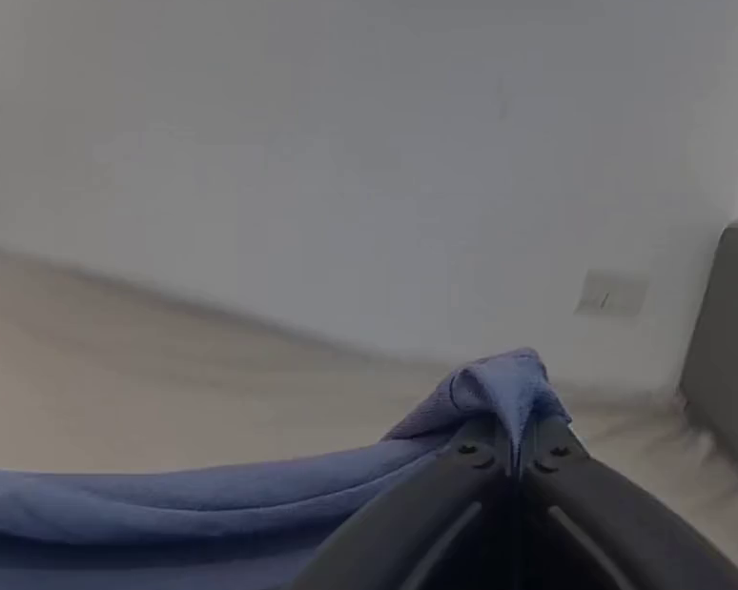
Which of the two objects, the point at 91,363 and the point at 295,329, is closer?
the point at 91,363

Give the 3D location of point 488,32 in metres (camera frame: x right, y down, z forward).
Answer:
(0.261, -0.608, 1.138)

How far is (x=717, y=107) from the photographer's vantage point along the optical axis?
1.123 metres

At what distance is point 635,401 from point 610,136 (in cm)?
69.5

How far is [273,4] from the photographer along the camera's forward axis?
116.5 centimetres

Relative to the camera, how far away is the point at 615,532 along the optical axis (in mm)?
71

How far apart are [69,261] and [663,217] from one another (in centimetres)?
160.3

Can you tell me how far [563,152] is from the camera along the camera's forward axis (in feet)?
3.952

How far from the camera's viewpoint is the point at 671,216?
122.1 centimetres

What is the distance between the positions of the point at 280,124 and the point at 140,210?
1.439ft

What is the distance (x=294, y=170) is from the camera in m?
1.278

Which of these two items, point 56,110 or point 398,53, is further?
point 56,110

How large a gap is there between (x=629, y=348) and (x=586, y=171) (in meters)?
0.501

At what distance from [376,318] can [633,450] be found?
2.237 ft

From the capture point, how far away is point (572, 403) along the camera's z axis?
4.093 ft

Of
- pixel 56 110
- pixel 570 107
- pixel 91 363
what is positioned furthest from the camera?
pixel 56 110

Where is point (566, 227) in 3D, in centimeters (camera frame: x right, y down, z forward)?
(48.1, -16.0, 125.7)

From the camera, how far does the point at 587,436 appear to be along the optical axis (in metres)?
1.100

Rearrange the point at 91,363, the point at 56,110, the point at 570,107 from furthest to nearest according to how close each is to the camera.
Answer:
the point at 56,110 → the point at 570,107 → the point at 91,363

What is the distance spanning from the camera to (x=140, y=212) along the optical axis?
4.417 ft

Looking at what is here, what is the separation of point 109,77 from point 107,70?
21 mm

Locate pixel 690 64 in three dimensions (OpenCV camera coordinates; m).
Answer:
(0.794, -0.570, 1.100)
